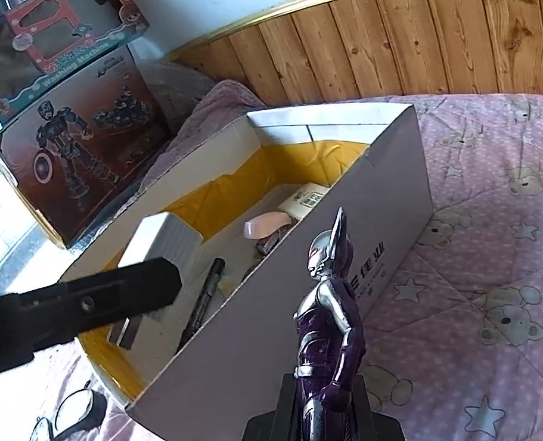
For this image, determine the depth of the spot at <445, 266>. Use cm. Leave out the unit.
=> 29.1
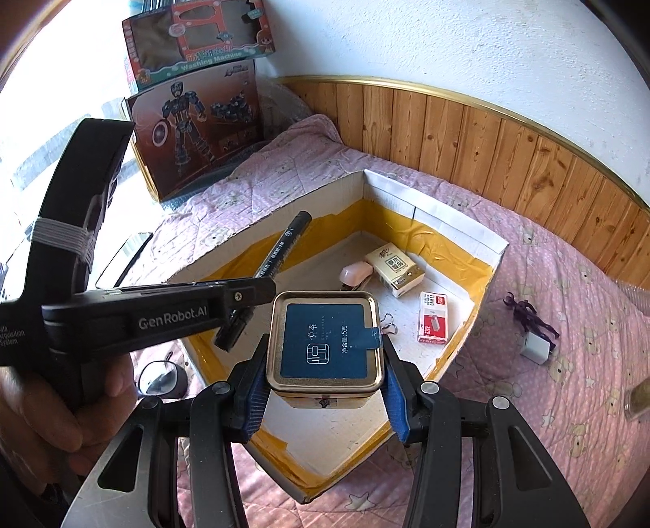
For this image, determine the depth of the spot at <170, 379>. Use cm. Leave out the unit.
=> 24.9
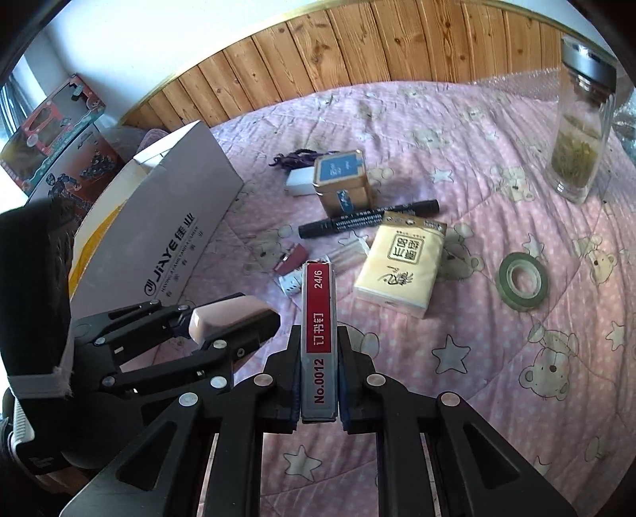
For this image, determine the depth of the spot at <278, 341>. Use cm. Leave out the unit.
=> 19.3
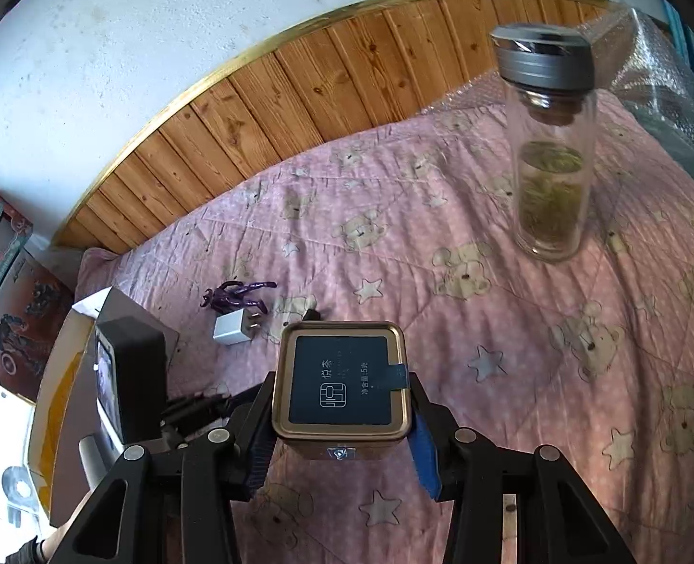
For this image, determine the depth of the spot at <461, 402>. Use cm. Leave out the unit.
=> 18.3
